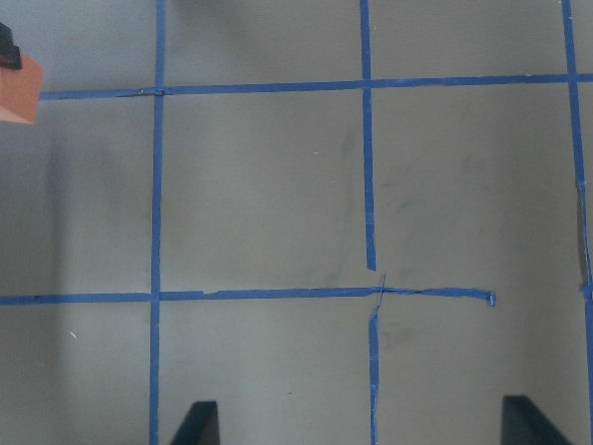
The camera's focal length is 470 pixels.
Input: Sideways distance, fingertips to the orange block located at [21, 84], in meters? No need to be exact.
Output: Left 0.29 meters.
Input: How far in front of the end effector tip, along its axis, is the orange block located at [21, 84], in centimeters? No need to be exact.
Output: 28 centimeters.
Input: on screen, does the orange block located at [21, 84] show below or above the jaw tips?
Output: Above.
